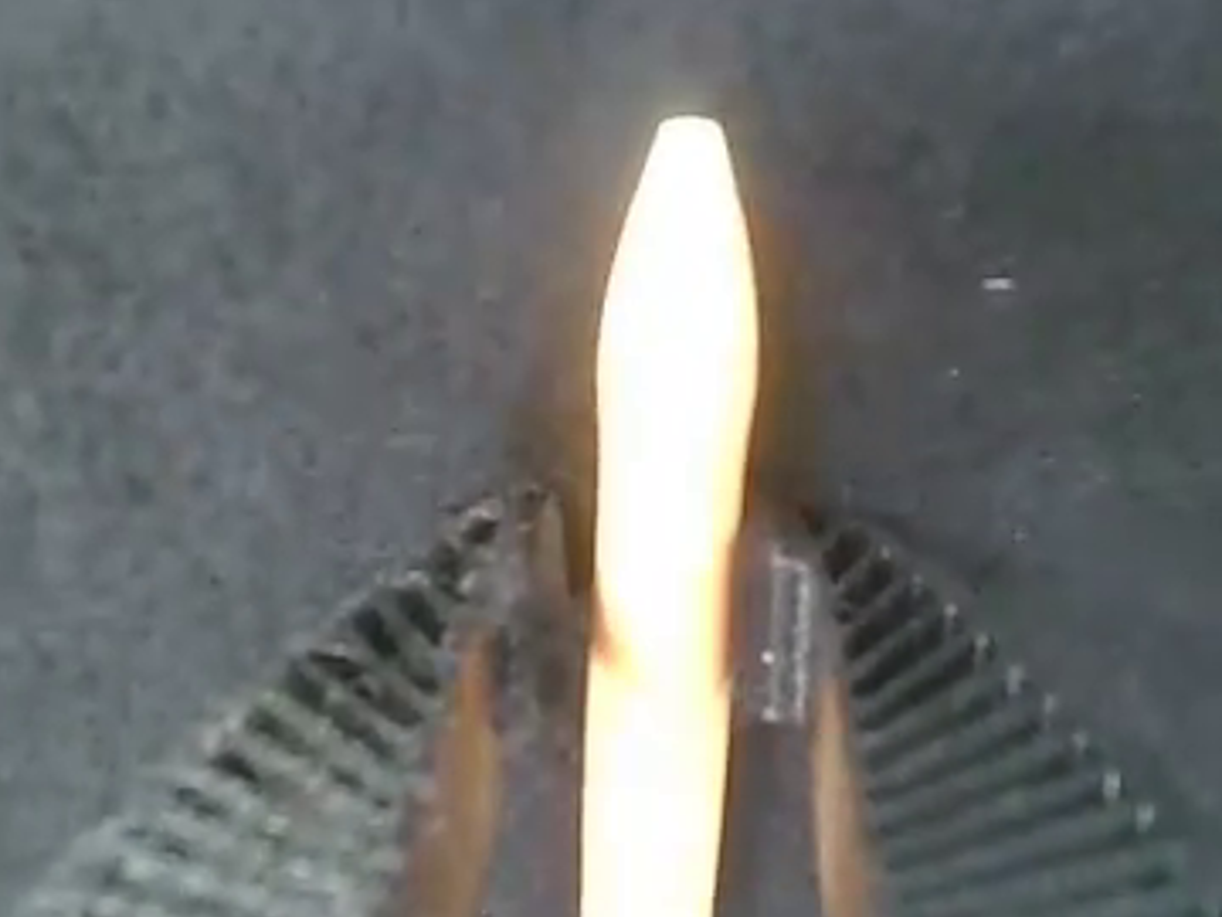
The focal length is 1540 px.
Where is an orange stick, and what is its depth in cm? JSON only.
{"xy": [670, 354], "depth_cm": 10.9}
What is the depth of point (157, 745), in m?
0.13
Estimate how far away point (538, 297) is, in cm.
11.1
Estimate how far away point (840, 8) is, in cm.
10.2
